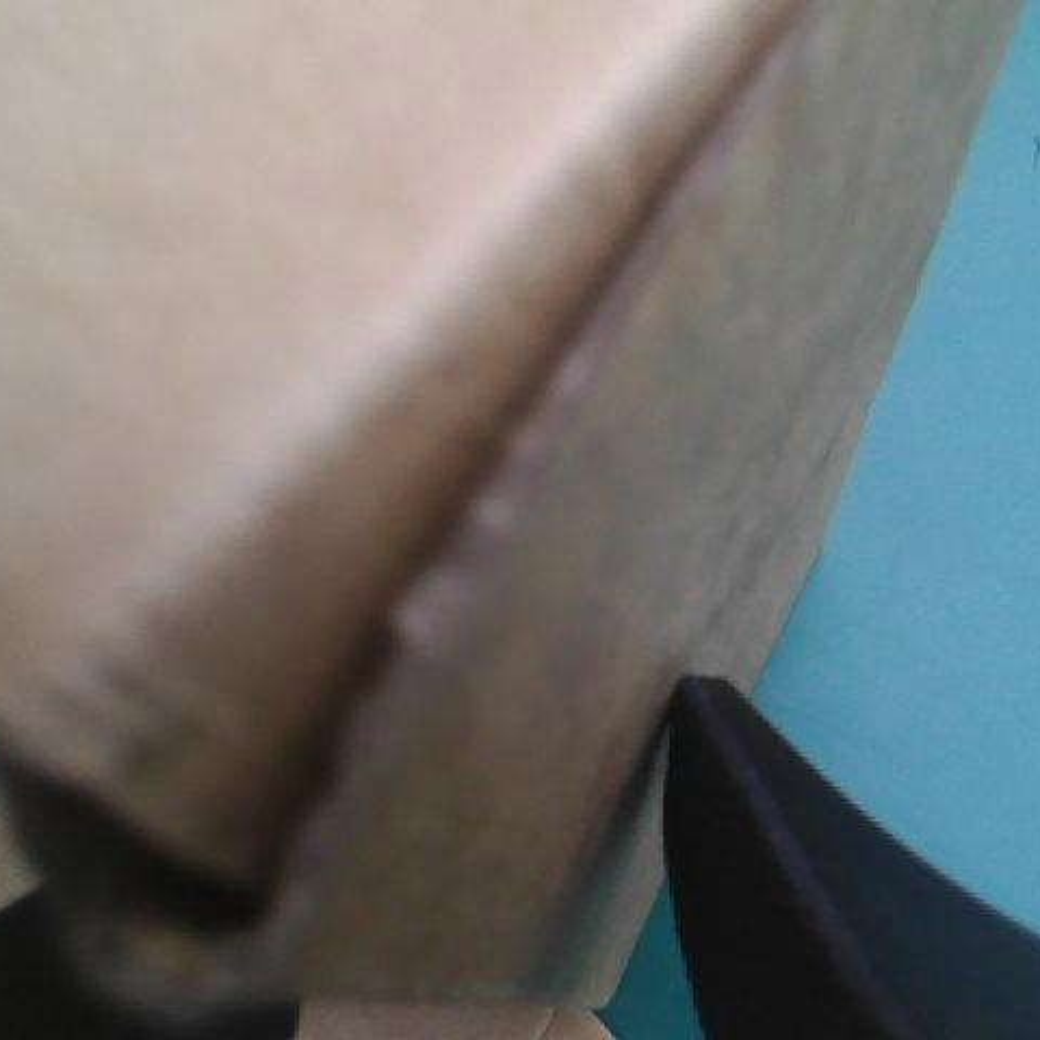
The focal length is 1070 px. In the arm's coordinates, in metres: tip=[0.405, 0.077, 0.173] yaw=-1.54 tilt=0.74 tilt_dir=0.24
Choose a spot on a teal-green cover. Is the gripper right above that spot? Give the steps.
Teal-green cover: at (1036, 434)
Spot straight below the gripper: (583, 803)
Offset right in the picture ≈ 0.094 m
Offset up in the picture ≈ 0.075 m
Picture right, in the arm's axes = (cos(yaw), sin(yaw)) = (cos(-1.54), sin(-1.54)) = (0.031, -1.000)
Picture up, in the arm's axes = (-sin(yaw), cos(yaw)) = (1.000, 0.031)
Move = offset right · picture right + offset up · picture up = 0.094 · (0.031, -1.000) + 0.075 · (1.000, 0.031) = (0.078, -0.092) m
New position = tip + move = (0.405, 0.077) + (0.078, -0.092) = (0.483, -0.015) m
Length of the move = √(0.078² + (-0.092)²) = 0.121 m
Lined up (within 0.02 m)? 0.121 ≥ 0.02, so no
